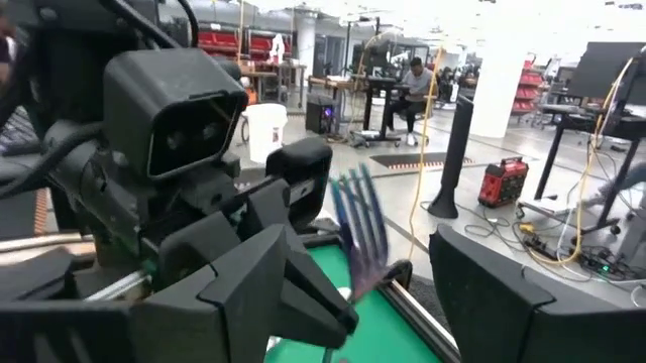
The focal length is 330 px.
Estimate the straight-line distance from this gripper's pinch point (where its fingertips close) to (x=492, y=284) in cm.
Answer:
4.6

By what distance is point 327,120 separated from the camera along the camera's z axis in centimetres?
485.0

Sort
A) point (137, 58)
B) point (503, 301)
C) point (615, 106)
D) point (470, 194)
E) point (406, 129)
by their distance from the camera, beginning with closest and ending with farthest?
point (503, 301), point (137, 58), point (615, 106), point (470, 194), point (406, 129)

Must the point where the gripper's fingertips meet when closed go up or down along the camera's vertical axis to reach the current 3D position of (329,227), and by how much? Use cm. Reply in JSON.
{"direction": "down", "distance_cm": 7.1}

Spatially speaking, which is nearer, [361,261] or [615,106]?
[361,261]

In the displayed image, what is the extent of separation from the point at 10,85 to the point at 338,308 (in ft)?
0.66

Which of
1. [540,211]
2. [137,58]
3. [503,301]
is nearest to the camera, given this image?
[503,301]

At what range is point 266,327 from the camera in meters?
0.08

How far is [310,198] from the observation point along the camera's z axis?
0.756 ft

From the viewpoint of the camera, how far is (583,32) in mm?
4460

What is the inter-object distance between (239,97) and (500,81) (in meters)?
5.60

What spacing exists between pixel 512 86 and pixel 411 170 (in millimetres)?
2368

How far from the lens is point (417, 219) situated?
109.00 inches

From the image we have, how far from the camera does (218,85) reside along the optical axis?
0.440 feet

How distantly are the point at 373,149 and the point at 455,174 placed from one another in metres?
1.82

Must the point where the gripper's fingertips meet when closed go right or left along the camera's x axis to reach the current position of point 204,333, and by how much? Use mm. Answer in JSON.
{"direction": "left", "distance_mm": 30}

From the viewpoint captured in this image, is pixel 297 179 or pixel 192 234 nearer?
pixel 192 234

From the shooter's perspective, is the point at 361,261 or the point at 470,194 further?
the point at 470,194

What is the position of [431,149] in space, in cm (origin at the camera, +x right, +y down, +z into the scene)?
(143.6, -46.1, 452.6)

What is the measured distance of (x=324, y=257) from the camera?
0.60 metres

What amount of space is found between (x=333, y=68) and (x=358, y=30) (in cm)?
69.5

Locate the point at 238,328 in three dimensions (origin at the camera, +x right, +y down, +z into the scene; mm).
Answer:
(-18, 29, 65)

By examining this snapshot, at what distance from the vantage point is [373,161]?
13.311ft

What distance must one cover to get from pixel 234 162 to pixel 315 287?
81 mm

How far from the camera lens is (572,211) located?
274.5cm

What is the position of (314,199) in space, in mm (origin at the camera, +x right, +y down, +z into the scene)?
(-9, 11, 232)

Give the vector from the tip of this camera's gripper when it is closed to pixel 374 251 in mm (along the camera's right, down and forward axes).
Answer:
(7, 7, 14)
